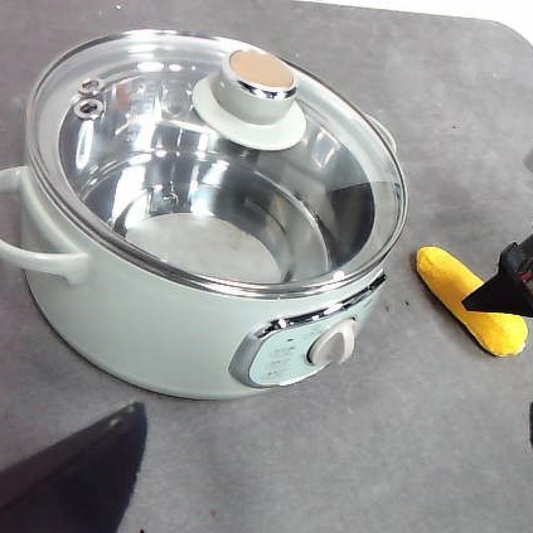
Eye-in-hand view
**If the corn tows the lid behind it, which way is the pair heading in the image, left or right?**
right

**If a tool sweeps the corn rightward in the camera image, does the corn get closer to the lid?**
no

